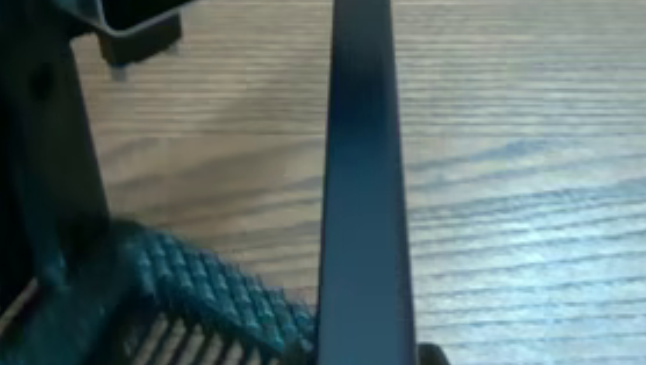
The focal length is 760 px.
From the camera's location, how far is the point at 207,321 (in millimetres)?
156

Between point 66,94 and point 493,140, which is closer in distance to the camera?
point 66,94

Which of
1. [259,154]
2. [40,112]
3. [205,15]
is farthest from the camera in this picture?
[205,15]

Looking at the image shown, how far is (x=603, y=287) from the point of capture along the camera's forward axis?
32.0 centimetres

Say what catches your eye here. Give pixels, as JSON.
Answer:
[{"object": "phone", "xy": [361, 154]}]

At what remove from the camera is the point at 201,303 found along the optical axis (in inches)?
6.29

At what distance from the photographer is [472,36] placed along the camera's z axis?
367mm

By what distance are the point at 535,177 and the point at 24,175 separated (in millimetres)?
245

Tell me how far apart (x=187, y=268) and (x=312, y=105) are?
0.213 meters

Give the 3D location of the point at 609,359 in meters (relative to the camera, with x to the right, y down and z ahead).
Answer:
(0.119, 0.073, 0.311)

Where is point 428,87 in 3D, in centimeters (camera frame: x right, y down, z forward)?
(5.2, -4.7, 36.3)

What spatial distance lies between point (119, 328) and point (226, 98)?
235mm

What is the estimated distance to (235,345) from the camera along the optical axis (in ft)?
0.497

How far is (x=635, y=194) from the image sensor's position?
1.079ft

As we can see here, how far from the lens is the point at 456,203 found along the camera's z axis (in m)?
0.343

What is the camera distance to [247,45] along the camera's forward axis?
388mm

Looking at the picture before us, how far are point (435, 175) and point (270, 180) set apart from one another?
0.255 ft

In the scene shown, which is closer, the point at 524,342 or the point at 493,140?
the point at 524,342
